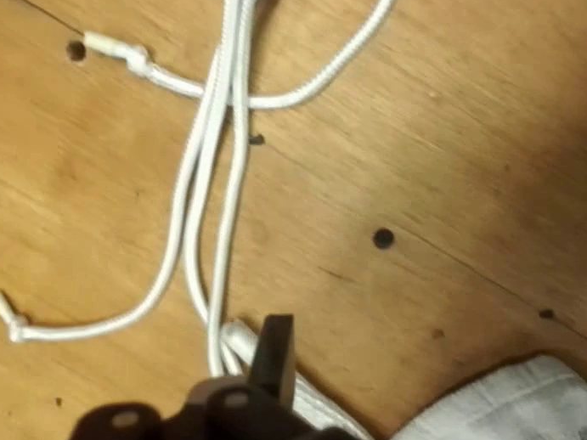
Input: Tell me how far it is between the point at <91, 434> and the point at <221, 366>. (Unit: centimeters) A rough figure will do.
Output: I'd say 19 cm.
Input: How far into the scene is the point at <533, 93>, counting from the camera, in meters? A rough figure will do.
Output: It's roughly 0.25 m from the lens.
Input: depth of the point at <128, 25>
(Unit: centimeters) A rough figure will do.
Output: It's roughly 28 cm from the lens.
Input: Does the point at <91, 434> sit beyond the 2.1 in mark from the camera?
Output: Yes
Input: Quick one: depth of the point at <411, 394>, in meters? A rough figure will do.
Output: 0.28 m from the camera.
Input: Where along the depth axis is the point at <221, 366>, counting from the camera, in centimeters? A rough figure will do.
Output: 29 cm or so.
